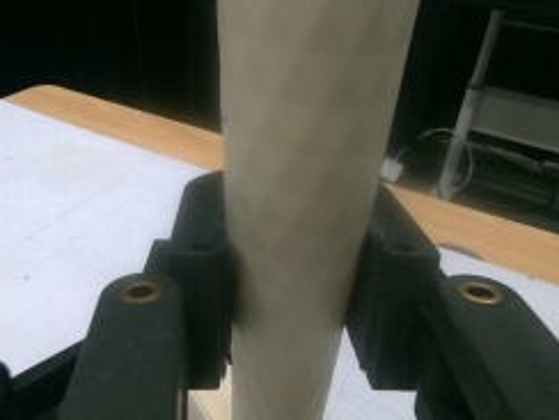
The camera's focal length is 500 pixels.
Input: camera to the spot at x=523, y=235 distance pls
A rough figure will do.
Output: Depth: 423 millimetres.
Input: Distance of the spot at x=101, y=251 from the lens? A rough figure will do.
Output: 341 millimetres.
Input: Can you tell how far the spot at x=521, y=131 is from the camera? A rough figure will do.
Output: Roughly 1504 millimetres.
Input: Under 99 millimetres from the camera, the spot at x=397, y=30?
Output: Yep.
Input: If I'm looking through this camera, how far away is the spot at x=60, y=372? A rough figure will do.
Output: Roughly 68 millimetres from the viewpoint.
